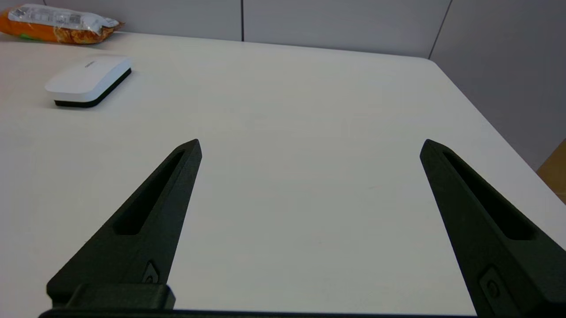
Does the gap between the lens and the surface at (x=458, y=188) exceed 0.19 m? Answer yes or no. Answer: no
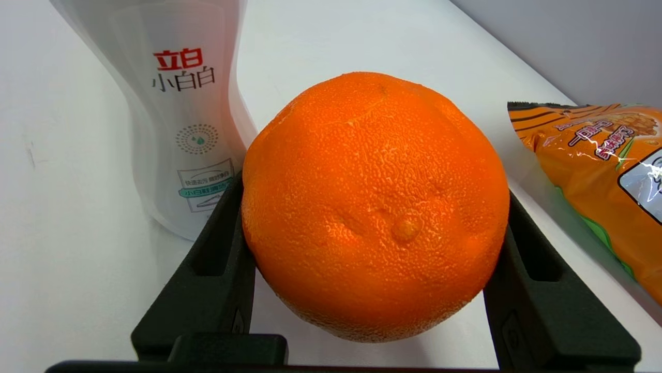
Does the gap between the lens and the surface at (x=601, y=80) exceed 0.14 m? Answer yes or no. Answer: yes
